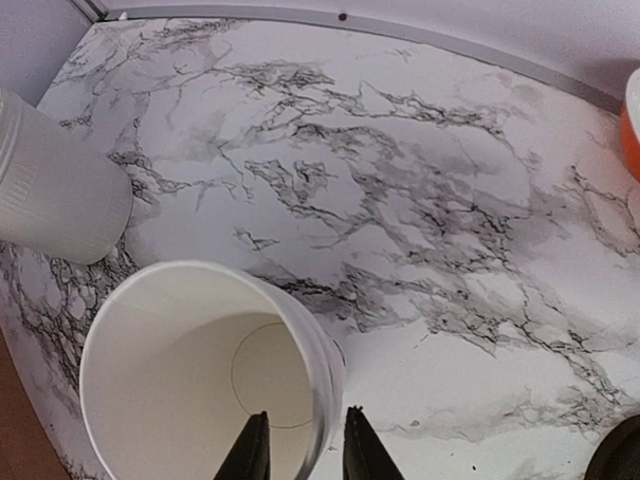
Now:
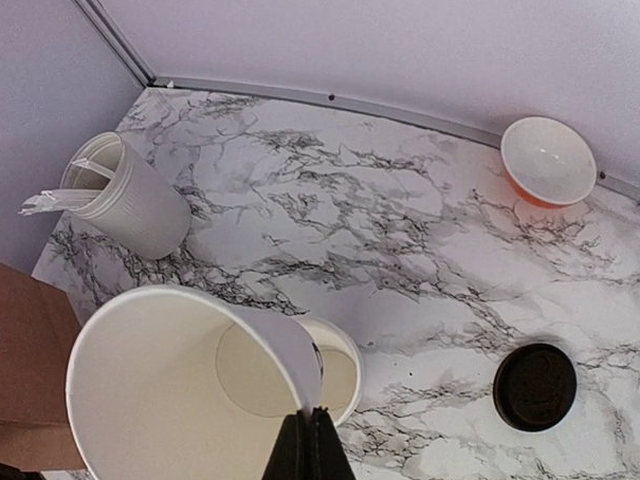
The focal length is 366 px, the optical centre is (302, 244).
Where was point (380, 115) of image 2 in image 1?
[420, 42]
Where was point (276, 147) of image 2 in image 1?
[259, 87]
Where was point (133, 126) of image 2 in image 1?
[73, 73]
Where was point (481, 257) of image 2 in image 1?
[588, 280]
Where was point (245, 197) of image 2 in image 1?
[211, 167]
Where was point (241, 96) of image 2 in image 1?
[211, 20]
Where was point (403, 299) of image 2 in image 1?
[471, 351]
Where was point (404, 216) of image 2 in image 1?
[472, 205]
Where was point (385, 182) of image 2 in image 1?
[438, 145]
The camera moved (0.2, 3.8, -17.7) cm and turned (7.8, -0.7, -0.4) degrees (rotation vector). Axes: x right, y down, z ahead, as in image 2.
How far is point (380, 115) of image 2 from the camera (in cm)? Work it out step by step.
Same point in image 1: (420, 42)
Lens distortion: too large to triangulate
Depth ≈ 48.0 cm
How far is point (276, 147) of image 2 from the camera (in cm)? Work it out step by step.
Same point in image 1: (259, 87)
Lens distortion: too large to triangulate
Depth ≈ 49.9 cm
